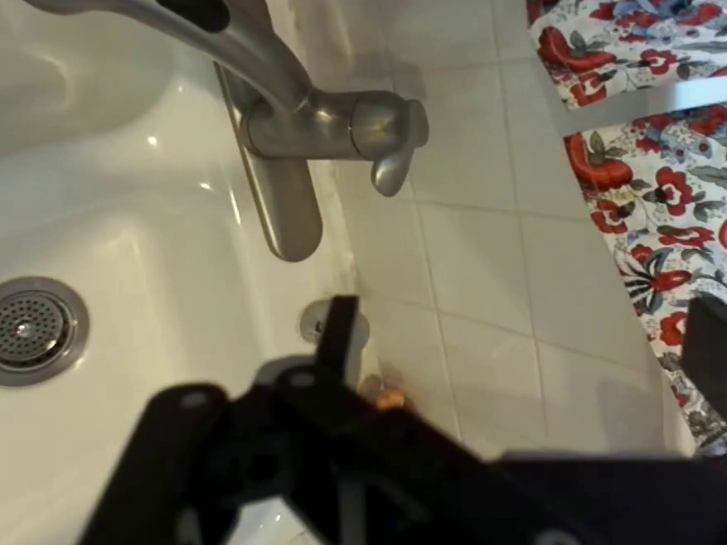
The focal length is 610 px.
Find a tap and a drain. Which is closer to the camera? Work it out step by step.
Tap: at (309, 123), depth ≈ 44.4 cm
Drain: at (26, 320), depth ≈ 63.0 cm
Compare the depths: 44.4 < 63.0
Answer: tap
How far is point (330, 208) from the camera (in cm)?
62.0
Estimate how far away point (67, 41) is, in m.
0.60
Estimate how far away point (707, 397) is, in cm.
14.9
